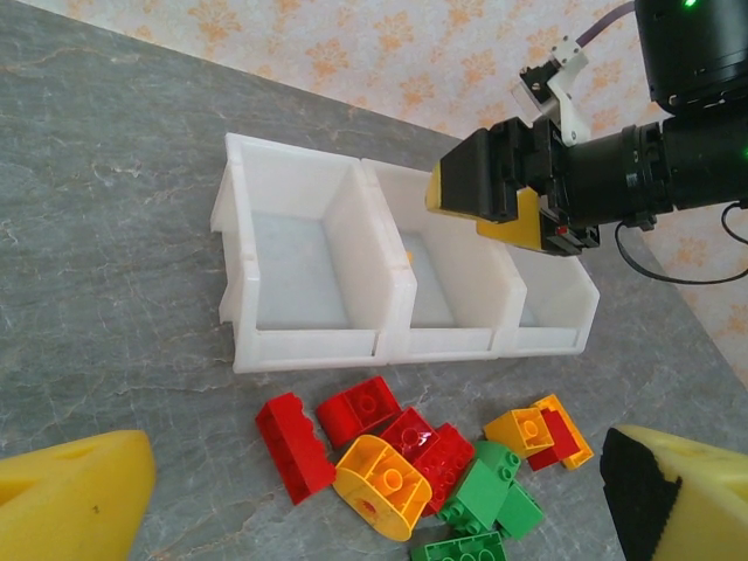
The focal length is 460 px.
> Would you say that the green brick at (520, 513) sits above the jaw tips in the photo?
No.
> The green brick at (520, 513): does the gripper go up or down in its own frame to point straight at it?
Shift down.
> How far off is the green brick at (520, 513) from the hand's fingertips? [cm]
30.1 cm from the fingertips.
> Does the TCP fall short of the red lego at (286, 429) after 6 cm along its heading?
Yes.
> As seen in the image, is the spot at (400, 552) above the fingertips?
No.
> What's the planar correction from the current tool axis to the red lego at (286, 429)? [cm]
The gripper should go 5.5 cm to the left and 13.9 cm down.
